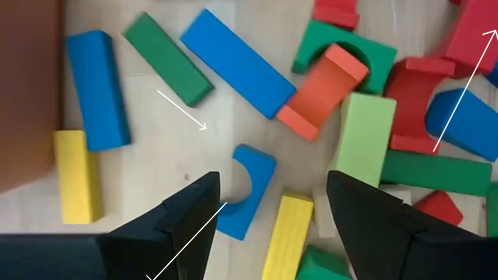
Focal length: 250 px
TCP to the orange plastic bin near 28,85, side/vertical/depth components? The hand-frame displacement from the fingertips to the orange plastic bin near 28,85 is 0.171 m left, 0.032 m up and 0.085 m forward.
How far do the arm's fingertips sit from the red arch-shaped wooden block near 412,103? Distance from the claw tips to the red arch-shaped wooden block near 412,103 is estimated at 0.126 m.
